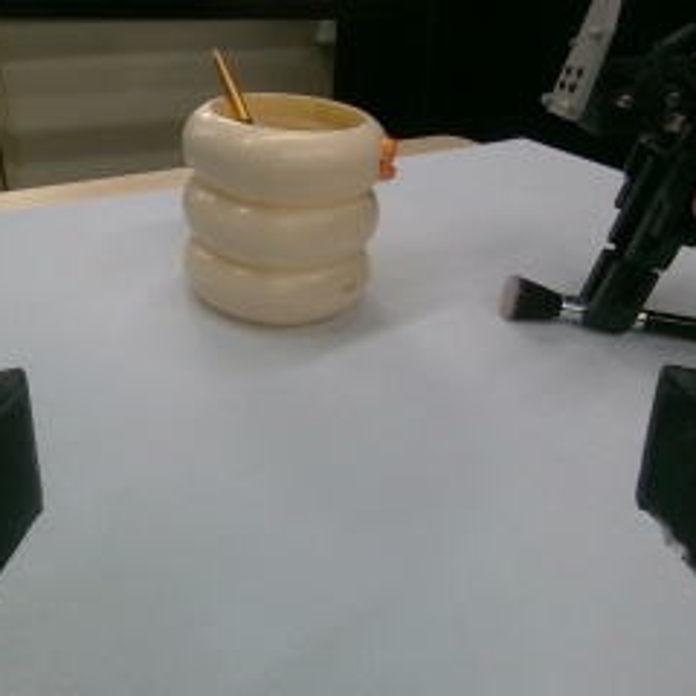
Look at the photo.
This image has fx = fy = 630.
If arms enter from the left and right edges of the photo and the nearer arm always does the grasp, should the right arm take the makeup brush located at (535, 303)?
Yes.

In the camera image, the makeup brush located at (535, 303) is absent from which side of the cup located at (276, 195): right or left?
Left.

